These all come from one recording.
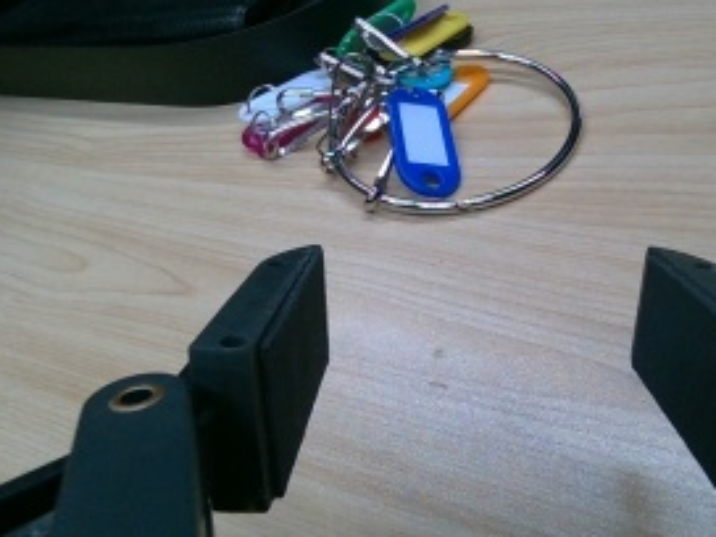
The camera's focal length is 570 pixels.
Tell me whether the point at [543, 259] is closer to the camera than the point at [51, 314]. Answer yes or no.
yes
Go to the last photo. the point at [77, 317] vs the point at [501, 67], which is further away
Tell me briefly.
Looks like the point at [501, 67].
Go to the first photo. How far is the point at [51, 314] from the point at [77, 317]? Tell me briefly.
11 mm or so.
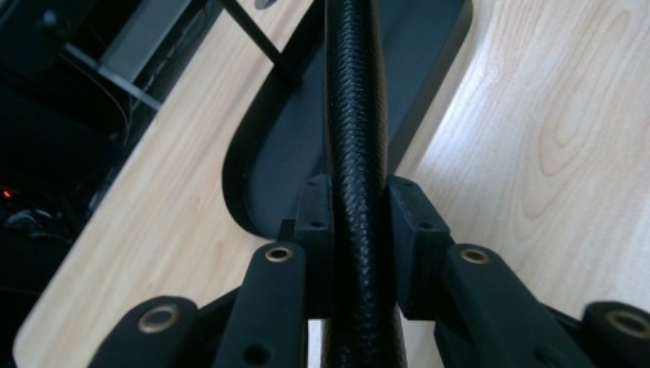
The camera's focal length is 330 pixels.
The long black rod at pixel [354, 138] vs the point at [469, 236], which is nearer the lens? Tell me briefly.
Closer: the long black rod at pixel [354, 138]
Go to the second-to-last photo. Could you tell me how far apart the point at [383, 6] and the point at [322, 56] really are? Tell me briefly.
Roughly 49 mm.
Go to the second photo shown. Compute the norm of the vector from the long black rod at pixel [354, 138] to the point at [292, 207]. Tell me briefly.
Roughly 188 mm in a straight line.
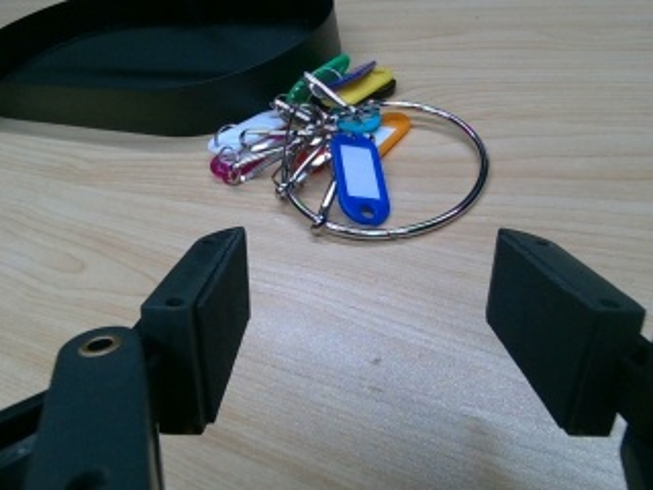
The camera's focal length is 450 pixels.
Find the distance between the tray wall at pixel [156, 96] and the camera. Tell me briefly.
Close to 235 mm.
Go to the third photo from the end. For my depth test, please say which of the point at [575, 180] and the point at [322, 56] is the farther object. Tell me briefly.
The point at [322, 56] is the more distant one.
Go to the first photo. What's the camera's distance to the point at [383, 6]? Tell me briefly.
That's 261 mm.
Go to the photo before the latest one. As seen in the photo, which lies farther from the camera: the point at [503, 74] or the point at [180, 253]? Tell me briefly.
I'd go with the point at [180, 253].
